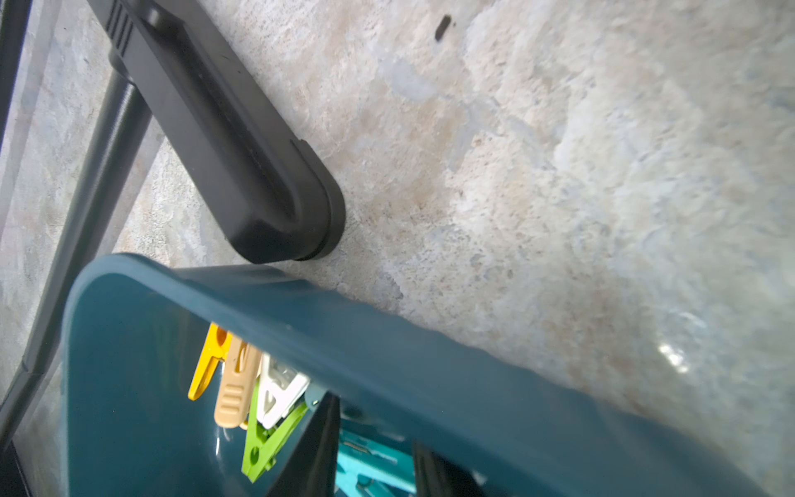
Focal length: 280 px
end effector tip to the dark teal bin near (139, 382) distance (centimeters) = 12.8
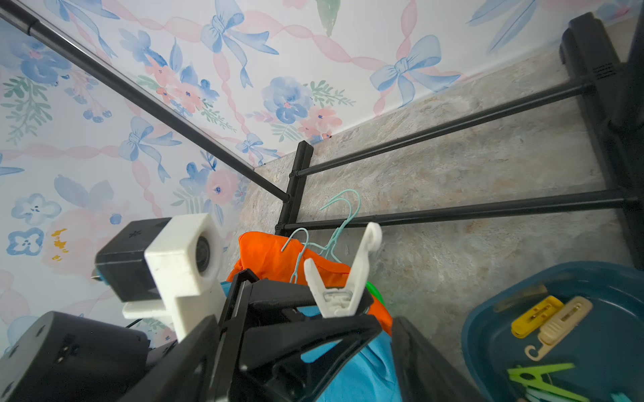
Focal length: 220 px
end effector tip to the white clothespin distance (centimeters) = 4.0
